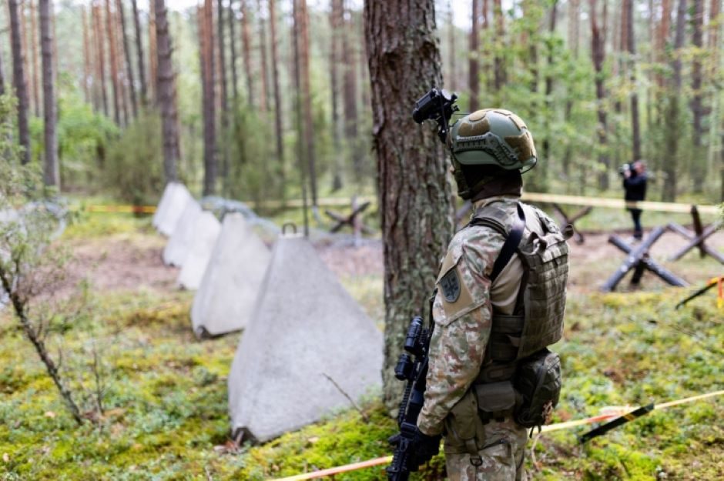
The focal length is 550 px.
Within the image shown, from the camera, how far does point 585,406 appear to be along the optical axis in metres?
4.23

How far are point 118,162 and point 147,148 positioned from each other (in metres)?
1.11

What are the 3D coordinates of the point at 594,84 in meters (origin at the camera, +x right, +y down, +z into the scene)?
(8.19, -5.51, 19.28)

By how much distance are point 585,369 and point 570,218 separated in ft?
31.0

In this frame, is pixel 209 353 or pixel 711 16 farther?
pixel 711 16

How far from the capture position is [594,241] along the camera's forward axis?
43.1 ft

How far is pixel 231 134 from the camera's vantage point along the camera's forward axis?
18.2 meters

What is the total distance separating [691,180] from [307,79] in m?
13.7

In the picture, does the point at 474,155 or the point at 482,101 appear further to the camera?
the point at 482,101

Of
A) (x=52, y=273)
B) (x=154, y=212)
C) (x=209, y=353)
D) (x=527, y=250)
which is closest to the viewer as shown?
(x=527, y=250)

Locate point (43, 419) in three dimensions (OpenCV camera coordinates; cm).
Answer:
(-250, 141, 429)

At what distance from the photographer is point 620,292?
766 centimetres

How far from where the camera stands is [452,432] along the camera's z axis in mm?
2330

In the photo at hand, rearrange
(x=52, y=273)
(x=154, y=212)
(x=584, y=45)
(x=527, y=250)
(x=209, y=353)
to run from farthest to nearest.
(x=584, y=45) → (x=154, y=212) → (x=209, y=353) → (x=52, y=273) → (x=527, y=250)

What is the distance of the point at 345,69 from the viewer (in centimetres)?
2747

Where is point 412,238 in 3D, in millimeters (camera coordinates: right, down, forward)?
(338, -10, 3660)

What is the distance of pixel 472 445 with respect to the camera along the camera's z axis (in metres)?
2.33

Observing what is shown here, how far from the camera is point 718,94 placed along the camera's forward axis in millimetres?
18219

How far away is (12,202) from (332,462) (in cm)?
301

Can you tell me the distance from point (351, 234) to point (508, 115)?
40.9 ft

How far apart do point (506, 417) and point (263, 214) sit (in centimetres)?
1602

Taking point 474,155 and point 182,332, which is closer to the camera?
point 474,155

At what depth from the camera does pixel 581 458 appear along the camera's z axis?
3.59 m
